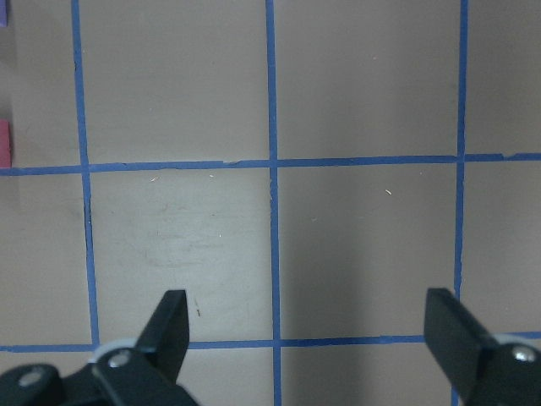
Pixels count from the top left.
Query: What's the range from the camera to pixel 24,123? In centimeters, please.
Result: Approximately 49.6 cm.
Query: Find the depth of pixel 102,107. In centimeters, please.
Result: Approximately 49.6 cm.
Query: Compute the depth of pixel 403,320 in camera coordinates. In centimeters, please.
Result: Approximately 52.6 cm.
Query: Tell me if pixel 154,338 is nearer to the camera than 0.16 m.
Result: Yep.
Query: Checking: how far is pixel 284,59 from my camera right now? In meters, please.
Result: Approximately 0.491 m.
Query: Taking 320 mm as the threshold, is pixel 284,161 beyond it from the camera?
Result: Yep.
